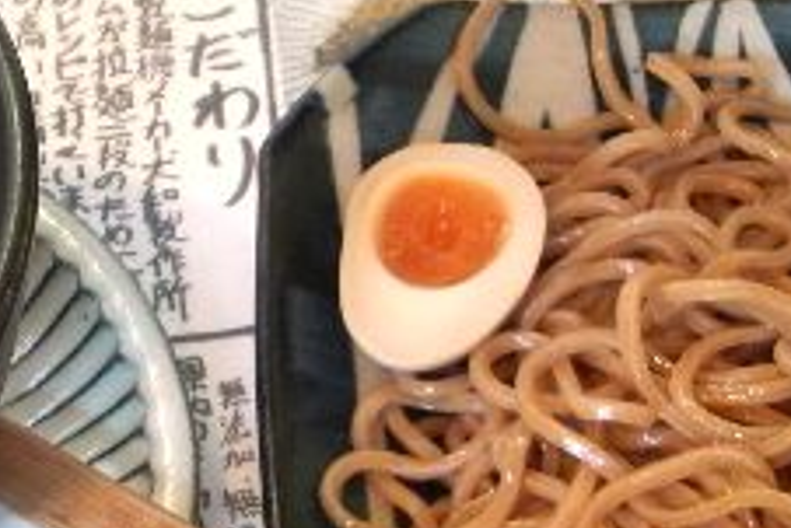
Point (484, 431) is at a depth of 512 mm.
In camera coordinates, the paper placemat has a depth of 550 mm.
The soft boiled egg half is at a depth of 510 mm.
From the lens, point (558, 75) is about 540 mm away.
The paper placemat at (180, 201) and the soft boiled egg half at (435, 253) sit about 69 mm from each other.
